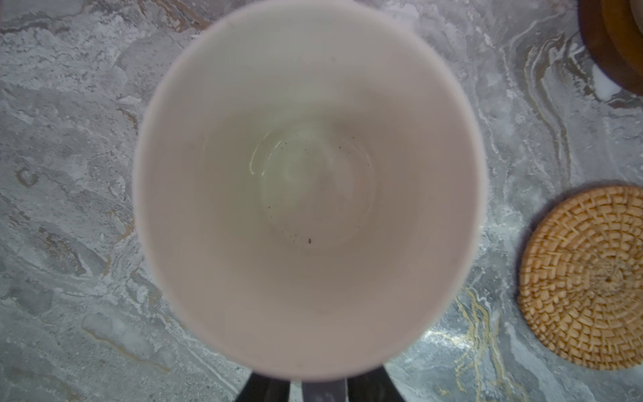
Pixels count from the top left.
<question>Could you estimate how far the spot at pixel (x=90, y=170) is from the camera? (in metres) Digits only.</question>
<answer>0.149</answer>
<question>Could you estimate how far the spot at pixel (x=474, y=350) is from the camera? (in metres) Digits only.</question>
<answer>0.149</answer>
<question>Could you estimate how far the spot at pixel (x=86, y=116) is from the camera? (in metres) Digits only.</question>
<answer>0.147</answer>
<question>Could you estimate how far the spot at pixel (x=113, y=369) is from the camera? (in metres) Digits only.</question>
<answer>0.159</answer>
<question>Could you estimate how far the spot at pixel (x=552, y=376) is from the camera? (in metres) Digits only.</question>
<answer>0.149</answer>
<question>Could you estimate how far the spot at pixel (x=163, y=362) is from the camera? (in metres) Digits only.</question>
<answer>0.157</answer>
